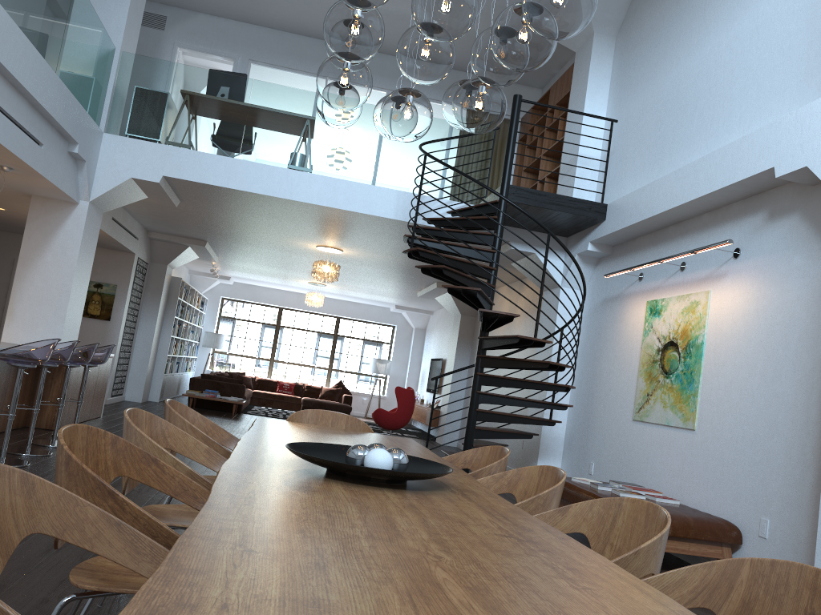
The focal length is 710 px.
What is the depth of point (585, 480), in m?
6.321
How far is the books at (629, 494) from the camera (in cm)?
577.9
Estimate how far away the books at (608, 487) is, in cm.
603.1
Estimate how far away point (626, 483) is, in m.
6.417
